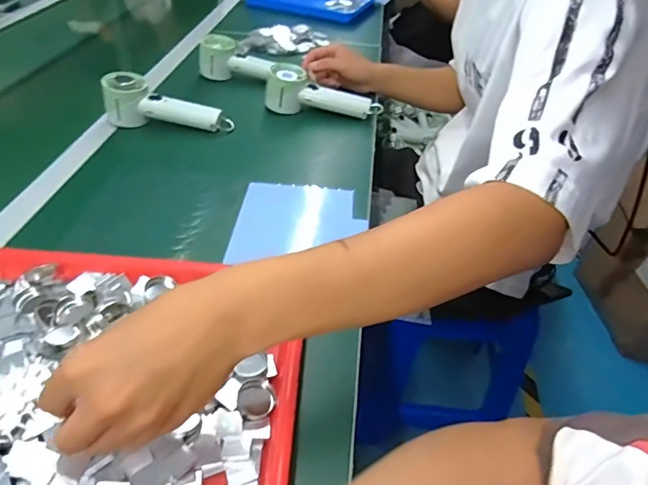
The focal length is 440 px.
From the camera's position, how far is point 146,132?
2.293ft

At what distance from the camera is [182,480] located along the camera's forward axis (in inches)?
12.39

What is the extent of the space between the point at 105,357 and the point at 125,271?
22.8 cm

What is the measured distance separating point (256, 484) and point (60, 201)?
501 millimetres

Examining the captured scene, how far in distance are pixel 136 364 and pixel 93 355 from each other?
22 millimetres

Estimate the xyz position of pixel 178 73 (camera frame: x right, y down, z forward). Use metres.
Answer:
(-0.286, -0.332, 0.873)

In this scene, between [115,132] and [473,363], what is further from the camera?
[473,363]

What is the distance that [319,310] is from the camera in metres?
0.288

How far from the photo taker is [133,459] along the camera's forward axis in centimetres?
31.8

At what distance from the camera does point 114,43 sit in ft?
4.754

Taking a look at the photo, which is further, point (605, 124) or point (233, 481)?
point (605, 124)

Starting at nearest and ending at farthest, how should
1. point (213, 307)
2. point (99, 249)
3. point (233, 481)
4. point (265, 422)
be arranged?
point (213, 307)
point (233, 481)
point (265, 422)
point (99, 249)

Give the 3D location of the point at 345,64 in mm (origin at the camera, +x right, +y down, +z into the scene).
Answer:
(38, -317, 792)

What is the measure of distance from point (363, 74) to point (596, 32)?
0.485m

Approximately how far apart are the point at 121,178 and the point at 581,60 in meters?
0.620

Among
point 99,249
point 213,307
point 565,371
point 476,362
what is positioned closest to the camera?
point 213,307

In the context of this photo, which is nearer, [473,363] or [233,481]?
[233,481]

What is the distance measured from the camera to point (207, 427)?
1.128 feet

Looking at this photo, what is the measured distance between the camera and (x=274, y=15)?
1.200m

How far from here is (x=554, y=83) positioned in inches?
14.22

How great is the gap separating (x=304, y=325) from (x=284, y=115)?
1.822 ft

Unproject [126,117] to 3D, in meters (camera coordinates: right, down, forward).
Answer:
(-0.301, -0.191, 0.676)

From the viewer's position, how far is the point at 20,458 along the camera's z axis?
313 mm
